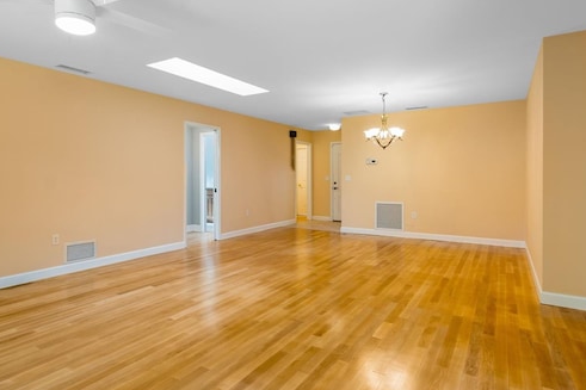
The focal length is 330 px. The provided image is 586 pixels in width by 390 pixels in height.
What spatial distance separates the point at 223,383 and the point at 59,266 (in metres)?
3.40

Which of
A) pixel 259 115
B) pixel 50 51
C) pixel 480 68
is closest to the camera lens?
pixel 50 51

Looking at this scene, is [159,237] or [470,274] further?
[159,237]

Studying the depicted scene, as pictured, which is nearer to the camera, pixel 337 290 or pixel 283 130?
pixel 337 290

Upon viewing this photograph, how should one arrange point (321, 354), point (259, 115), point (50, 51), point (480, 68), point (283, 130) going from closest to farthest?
1. point (321, 354)
2. point (50, 51)
3. point (480, 68)
4. point (259, 115)
5. point (283, 130)

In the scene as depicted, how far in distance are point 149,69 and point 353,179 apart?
4.89 metres

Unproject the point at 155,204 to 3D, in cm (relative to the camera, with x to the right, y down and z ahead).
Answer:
(-231, 15, 545)

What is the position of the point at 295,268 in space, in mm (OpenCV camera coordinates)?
(19, 1013, 4660)

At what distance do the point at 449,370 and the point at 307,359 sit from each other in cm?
93

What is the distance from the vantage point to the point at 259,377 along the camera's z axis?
216cm

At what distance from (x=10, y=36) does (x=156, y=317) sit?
10.1 feet

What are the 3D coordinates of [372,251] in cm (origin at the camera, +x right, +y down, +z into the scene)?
(135, 94, 581)

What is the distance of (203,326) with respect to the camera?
2.86 m

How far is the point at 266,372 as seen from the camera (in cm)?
221

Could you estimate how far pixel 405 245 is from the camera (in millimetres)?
6334

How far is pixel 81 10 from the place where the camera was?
1.99m

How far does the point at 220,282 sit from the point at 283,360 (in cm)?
187

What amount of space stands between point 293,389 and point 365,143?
6.04m

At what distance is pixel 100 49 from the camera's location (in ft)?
11.2

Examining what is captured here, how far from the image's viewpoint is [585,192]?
3300mm

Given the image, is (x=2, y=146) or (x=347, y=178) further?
(x=347, y=178)

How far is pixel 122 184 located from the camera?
492 cm

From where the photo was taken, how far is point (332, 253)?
5.60 meters
